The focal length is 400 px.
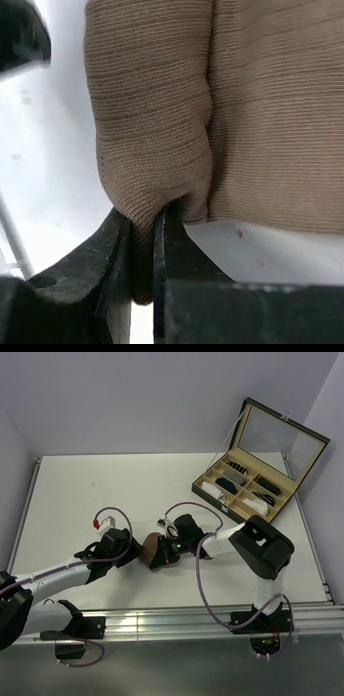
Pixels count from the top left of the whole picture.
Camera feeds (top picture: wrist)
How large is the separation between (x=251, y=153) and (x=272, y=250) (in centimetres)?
3.3

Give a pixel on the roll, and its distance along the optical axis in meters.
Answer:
(154,97), 0.118 meters

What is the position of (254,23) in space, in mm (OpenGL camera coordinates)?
(24, 43, -116)

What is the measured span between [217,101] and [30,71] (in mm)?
130

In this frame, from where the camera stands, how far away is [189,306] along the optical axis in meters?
0.033

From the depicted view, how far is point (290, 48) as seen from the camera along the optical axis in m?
0.107

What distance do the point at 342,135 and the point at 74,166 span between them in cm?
13.7

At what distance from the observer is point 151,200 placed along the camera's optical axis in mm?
121

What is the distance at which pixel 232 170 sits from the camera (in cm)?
12.8

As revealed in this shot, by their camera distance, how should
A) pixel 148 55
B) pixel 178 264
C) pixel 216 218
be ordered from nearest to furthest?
pixel 178 264, pixel 148 55, pixel 216 218

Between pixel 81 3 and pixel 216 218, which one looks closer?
pixel 216 218

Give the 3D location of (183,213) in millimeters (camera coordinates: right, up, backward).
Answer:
(4, -14, -133)

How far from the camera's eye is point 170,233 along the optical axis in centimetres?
10.5

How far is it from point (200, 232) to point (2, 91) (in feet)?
0.538

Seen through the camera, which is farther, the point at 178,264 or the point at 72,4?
the point at 72,4

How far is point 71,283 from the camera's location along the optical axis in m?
0.073

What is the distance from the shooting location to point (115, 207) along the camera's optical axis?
0.420 feet

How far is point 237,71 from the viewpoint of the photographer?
122 millimetres
